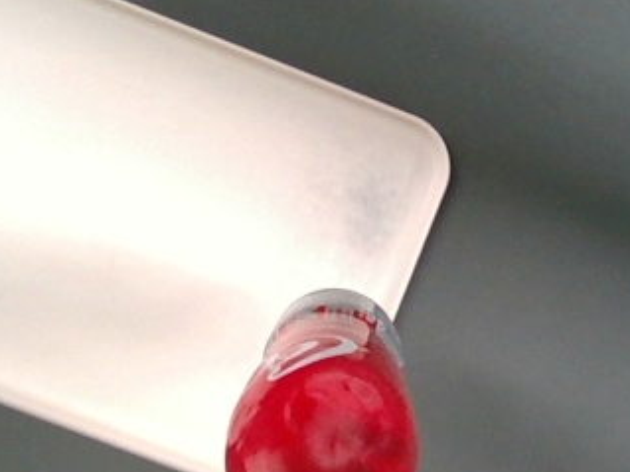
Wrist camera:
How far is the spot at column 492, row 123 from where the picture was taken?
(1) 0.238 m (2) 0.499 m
2
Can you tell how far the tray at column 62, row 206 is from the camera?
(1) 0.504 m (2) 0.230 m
1
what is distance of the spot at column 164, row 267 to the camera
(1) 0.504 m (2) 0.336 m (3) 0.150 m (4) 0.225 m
1
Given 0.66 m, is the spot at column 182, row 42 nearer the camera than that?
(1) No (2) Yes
2
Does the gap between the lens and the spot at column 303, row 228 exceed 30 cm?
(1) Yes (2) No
1
